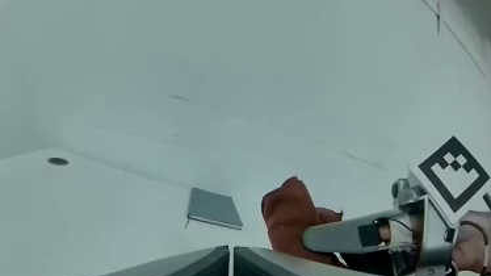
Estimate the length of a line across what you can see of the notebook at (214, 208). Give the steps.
Physical size ≈ 15.8 cm
Edges: (188, 205), (237, 211)
Size in the image = √((237 - 188)² + (211 - 205)²) = 49 px
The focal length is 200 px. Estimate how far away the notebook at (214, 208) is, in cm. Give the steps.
Depth = focal length × physical size / size in the image = 200 × 15.8 / 49 = 64.5 cm
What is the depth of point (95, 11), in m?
0.601
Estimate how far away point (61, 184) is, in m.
0.421
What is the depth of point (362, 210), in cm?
86.5
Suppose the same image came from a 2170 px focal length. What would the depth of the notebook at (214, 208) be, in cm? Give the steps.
Depth = focal length × physical size / size in the image = 2170 × 15.8 / 49 = 699.7 cm
